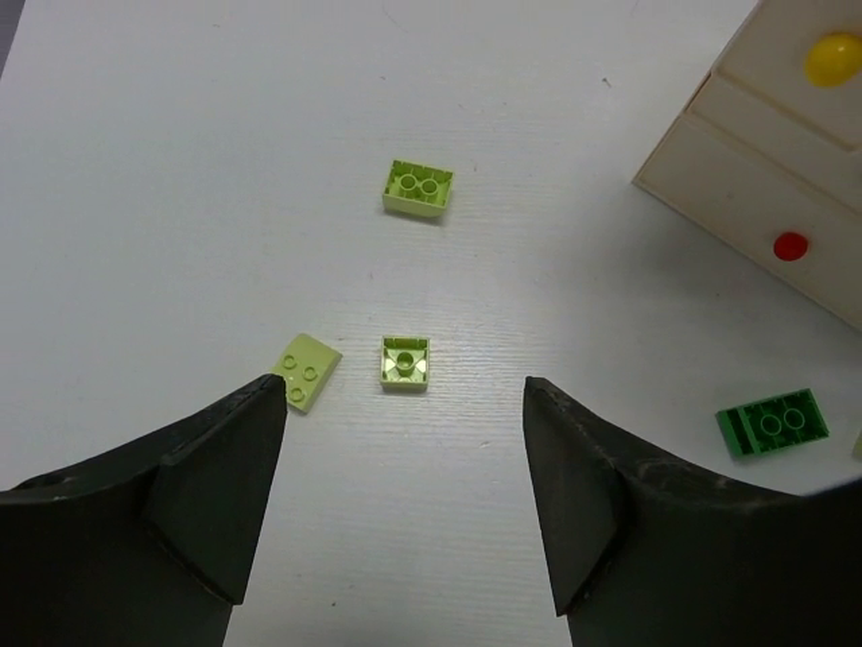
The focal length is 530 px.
Let me know the depth of the yellow knob at [833, 64]. 7.9 in.
How far should the jaws open to grab the green brick at [768, 425]? 1.3 in.
What depth does the camera see the green brick at [768, 425] at? 13.4 in.
Any idea how far the yellow knob at [833, 64] is from the green brick at [768, 425]? 8.9 in.
